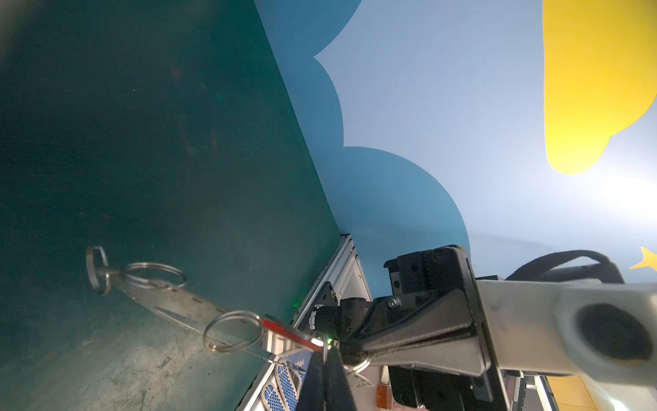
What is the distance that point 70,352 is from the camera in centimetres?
20.2

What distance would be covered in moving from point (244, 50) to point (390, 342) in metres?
0.554

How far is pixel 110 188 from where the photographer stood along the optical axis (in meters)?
0.246

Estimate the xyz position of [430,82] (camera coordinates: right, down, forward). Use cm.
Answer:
(23.6, -29.5, 50.1)

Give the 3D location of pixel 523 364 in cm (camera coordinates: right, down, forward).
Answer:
(11.9, 7.5, 13.6)

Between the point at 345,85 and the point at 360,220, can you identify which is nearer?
the point at 345,85

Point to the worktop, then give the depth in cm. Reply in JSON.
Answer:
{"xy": [142, 142], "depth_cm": 27.9}

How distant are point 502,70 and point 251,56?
506 mm

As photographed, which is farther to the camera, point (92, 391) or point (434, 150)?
point (434, 150)

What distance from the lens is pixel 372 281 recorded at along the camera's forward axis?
80.4cm

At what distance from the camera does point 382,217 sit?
0.682 meters

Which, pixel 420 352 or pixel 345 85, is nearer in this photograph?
pixel 420 352

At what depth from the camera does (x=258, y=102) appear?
0.473 meters

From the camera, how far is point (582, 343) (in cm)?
10.5

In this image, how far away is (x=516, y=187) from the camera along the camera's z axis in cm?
53.1

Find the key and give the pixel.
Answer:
(288, 332)

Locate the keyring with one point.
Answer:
(178, 302)

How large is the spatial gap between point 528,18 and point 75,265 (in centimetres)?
73.5

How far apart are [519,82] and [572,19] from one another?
0.313 ft

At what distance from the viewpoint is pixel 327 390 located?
7.1 centimetres
